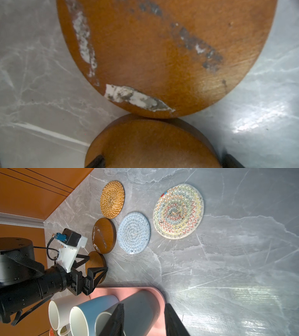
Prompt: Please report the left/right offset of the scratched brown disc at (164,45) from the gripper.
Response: right: 1 mm

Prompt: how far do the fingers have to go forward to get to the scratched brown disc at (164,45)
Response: 9 mm

